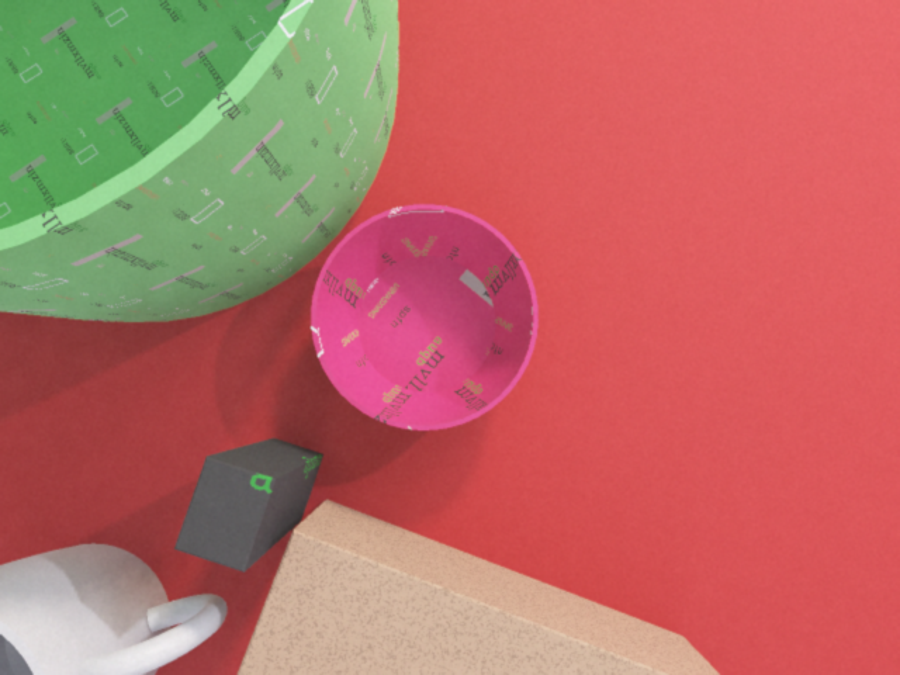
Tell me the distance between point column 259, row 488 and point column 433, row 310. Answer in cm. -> 12.9
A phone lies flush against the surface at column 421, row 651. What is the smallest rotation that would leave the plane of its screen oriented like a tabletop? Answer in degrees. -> 0
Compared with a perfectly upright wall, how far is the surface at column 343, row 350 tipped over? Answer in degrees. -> 27
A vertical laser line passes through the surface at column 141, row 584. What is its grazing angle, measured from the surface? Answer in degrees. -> 5
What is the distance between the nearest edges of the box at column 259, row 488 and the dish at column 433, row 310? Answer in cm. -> 3.0
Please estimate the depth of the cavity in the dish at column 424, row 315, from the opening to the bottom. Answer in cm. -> 3.4
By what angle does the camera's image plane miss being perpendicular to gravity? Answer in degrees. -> 4
